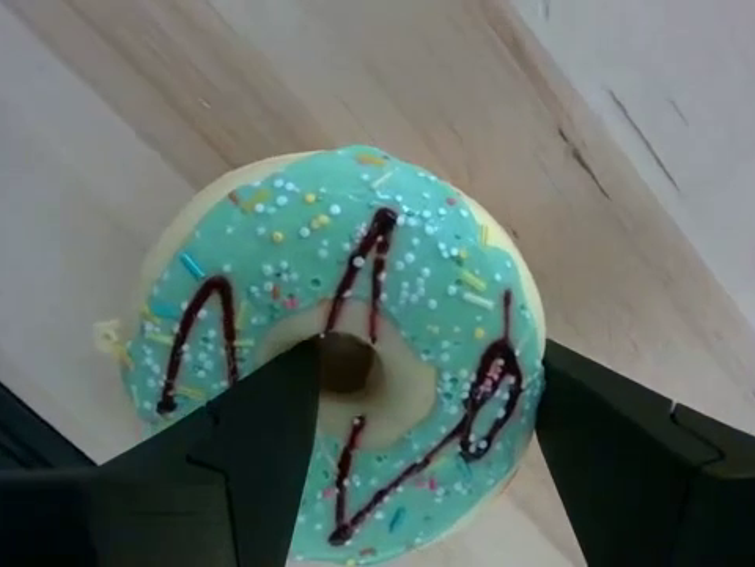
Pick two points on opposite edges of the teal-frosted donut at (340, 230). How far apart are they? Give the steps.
Physical size ≈ 7.6 cm
Edge pixels: (192, 203), (501, 486)
Size in the image = sqrt((501 - 192)^2 + (486 - 203)^2) = 419 px
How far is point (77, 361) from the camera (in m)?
0.118
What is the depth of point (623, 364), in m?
0.119
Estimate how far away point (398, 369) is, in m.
0.091
